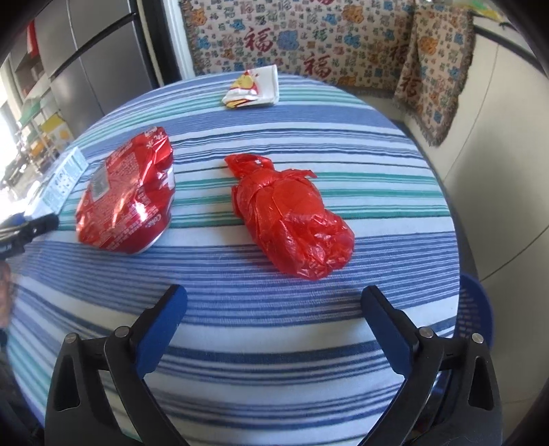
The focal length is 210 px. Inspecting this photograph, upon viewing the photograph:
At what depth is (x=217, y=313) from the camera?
10.5 cm

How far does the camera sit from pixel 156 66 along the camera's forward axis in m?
0.619

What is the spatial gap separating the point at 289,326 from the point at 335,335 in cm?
2.5

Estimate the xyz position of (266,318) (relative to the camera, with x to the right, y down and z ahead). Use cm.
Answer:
(-0.3, 4.8, 10.4)

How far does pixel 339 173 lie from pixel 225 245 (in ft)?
0.342

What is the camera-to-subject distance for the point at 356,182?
0.509 ft

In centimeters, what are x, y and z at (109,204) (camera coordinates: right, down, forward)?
(-10.4, -1.4, 10.4)

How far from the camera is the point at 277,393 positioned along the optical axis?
81mm

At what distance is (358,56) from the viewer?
2.012 feet

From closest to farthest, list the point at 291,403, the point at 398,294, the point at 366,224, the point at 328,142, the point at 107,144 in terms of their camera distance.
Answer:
the point at 291,403, the point at 398,294, the point at 366,224, the point at 328,142, the point at 107,144

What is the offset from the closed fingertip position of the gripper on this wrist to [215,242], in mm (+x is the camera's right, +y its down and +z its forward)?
(-37, -27, 1)

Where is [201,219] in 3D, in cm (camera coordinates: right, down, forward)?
(-4.9, -0.5, 14.0)

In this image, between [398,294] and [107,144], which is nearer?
[398,294]

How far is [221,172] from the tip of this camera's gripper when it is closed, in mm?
99

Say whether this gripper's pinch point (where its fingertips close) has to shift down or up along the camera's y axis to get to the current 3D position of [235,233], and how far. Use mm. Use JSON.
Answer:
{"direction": "up", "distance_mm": 33}

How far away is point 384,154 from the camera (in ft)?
0.575

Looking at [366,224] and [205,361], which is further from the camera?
[366,224]

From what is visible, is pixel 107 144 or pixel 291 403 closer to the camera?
pixel 291 403

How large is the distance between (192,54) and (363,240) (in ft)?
3.298

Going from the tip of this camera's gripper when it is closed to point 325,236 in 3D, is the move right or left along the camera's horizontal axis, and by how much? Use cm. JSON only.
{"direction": "right", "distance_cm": 2.5}

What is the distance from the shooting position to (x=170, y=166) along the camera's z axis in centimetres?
12.6

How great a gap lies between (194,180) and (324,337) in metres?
0.147

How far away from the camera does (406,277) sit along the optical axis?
11.1 centimetres

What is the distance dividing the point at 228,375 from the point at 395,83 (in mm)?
1121

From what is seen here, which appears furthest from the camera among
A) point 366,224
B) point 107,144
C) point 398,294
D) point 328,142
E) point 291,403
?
point 107,144

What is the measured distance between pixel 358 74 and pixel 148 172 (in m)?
0.971

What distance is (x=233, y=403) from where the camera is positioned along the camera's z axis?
0.253 ft
